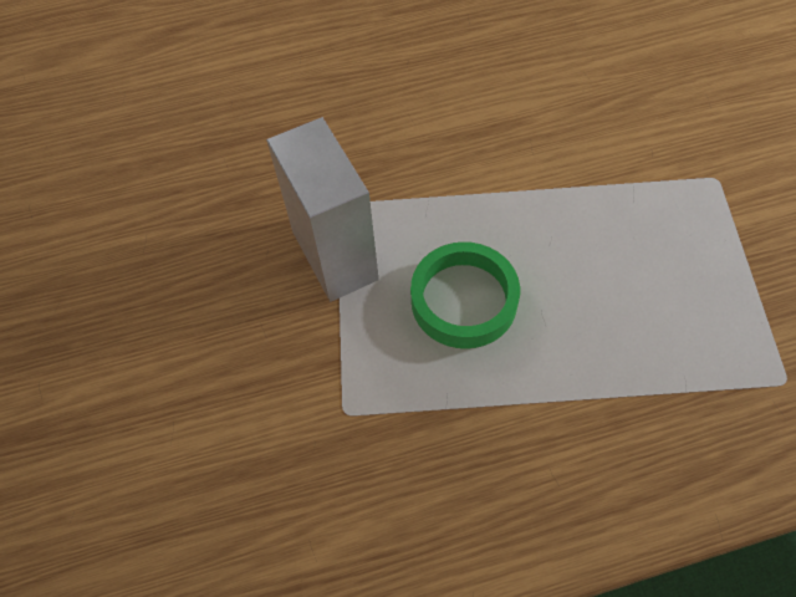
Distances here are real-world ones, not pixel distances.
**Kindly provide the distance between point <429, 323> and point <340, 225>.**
approx. 4.7 inches

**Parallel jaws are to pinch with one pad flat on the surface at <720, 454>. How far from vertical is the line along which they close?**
approx. 0°

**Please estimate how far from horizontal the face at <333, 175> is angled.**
approx. 0°

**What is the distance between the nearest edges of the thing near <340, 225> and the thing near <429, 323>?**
approx. 1.3 inches

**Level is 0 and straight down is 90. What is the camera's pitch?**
approx. 61°

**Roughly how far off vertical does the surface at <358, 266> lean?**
approx. 0°

